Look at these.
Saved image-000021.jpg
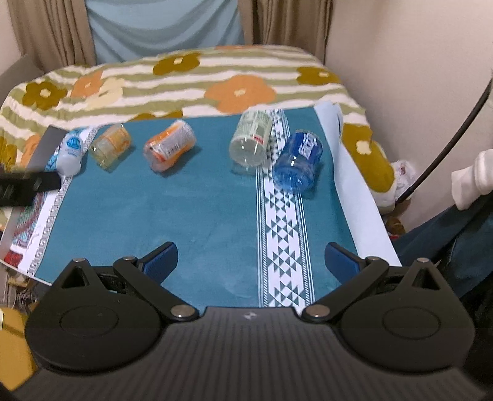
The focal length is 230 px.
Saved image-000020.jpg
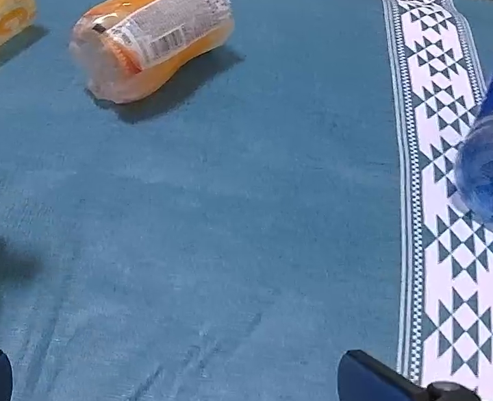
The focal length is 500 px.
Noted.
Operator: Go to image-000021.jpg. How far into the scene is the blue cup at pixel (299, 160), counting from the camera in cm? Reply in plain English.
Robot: Depth: 32.2 cm.
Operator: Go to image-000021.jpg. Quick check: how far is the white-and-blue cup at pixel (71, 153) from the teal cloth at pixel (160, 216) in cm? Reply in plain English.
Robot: roughly 25.3 cm
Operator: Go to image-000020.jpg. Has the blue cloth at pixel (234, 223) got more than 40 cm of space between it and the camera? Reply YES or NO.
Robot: NO
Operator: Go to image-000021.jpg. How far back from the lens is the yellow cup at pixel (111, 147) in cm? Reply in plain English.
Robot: 37.6 cm.
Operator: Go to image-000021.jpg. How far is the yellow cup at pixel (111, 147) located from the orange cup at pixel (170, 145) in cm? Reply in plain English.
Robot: Estimated: 13.3 cm.
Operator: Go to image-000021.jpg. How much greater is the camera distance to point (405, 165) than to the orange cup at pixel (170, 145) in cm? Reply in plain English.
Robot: Depth difference is 36.0 cm.
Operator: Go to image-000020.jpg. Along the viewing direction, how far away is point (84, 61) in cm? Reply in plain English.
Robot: It's 27.6 cm away.
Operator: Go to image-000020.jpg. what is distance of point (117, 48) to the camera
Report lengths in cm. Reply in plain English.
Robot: Close to 25.2 cm.
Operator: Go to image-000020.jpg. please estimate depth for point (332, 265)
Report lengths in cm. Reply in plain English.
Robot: 24.7 cm or so.
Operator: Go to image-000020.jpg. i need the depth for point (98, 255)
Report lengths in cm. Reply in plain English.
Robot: It's about 24.4 cm away.
